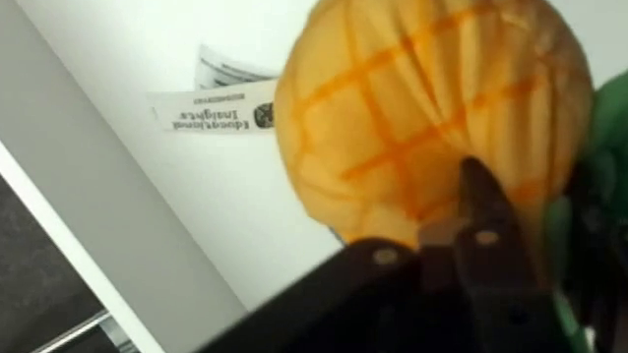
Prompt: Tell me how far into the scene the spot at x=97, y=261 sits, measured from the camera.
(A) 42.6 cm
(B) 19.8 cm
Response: (A)

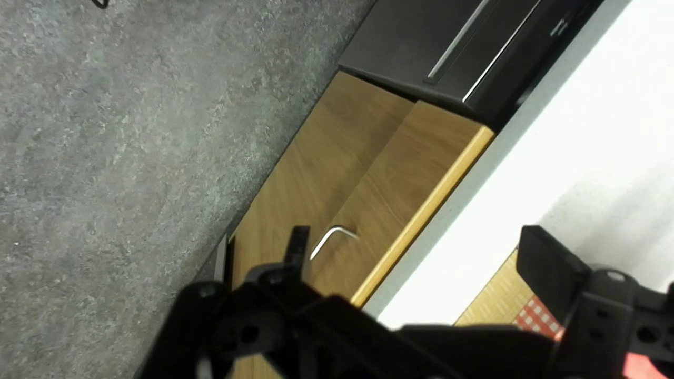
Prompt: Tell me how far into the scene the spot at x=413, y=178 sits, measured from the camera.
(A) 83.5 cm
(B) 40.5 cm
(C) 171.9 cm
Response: (B)

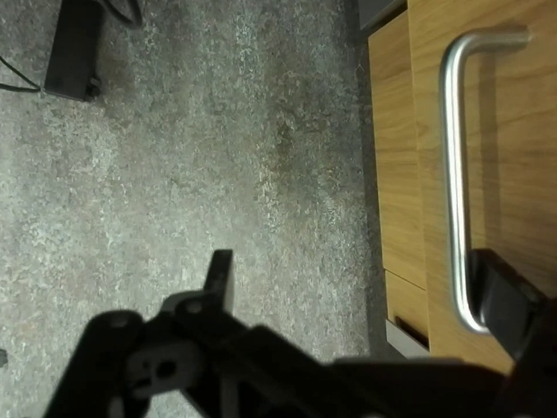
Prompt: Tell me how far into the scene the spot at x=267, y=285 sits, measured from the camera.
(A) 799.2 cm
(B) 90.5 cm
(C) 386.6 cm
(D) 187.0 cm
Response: (B)

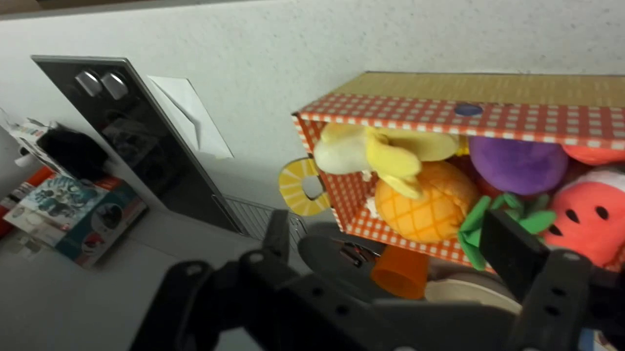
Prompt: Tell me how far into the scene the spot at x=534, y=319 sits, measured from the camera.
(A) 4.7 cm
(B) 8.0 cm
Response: (B)

